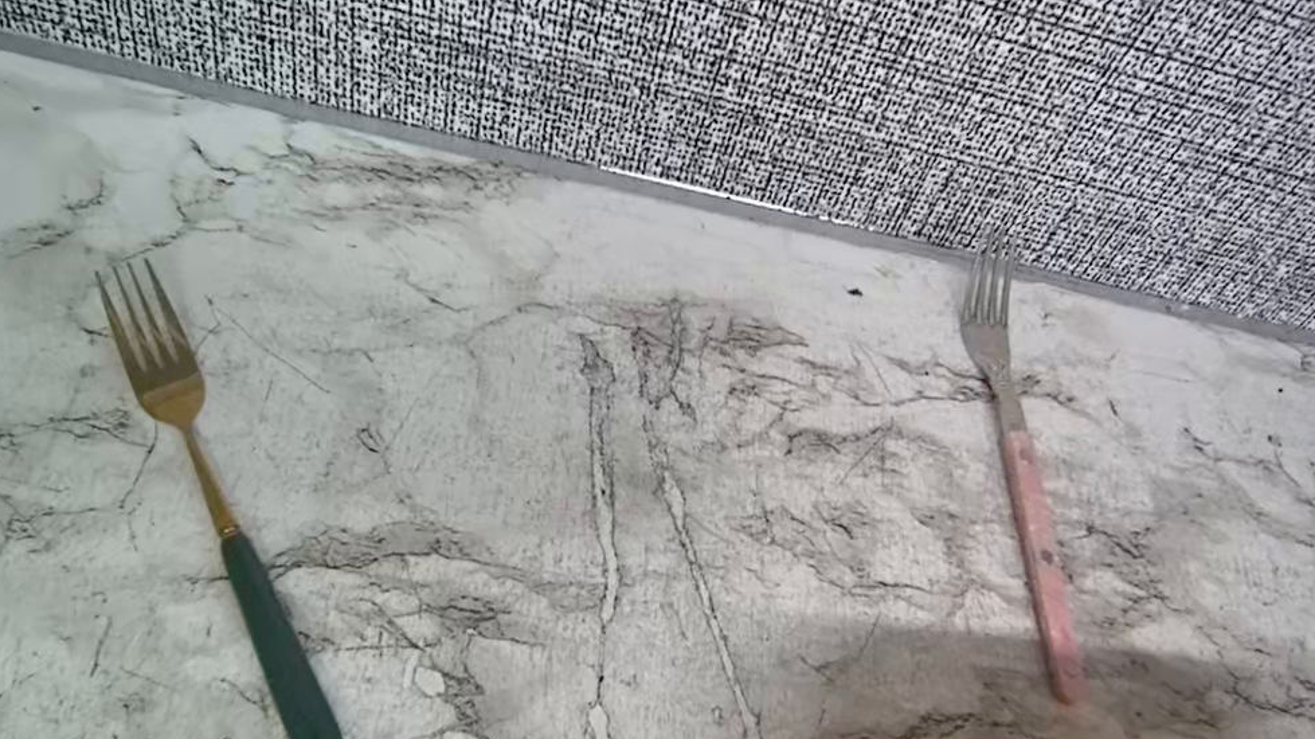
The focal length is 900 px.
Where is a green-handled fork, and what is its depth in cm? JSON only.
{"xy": [160, 360], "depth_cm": 33.6}
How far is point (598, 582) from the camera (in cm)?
34.2
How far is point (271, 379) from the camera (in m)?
0.347
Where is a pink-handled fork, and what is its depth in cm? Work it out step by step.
Location: (985, 305)
Opposite edges: (977, 260), (1060, 701)
Size in pixels = √((1060 − 977)² + (701 − 260)²) = 449 px
Actual size ≈ 20.3 cm
Distance = focal length × actual size / size in pixels = 900 × 20.3 / 449 = 40.7 cm
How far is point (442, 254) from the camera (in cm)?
39.0
